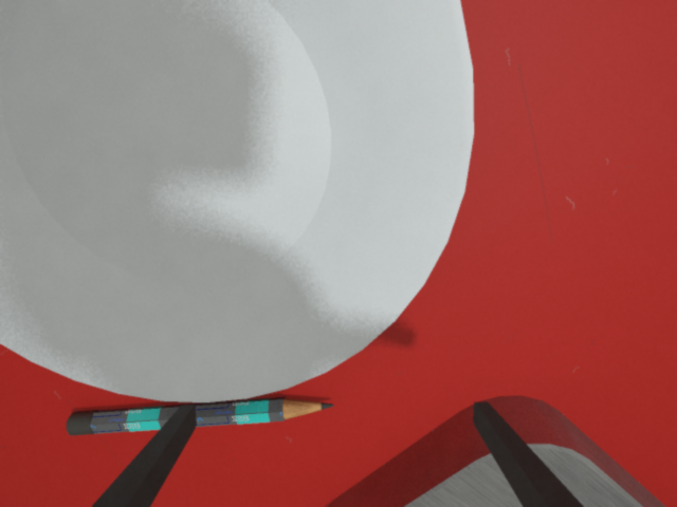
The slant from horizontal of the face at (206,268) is 0 deg.
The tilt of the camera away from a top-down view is 24 deg.
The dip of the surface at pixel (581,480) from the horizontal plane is 0 deg.
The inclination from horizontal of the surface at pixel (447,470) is 89 deg.
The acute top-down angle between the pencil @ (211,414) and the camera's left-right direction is 6 deg.
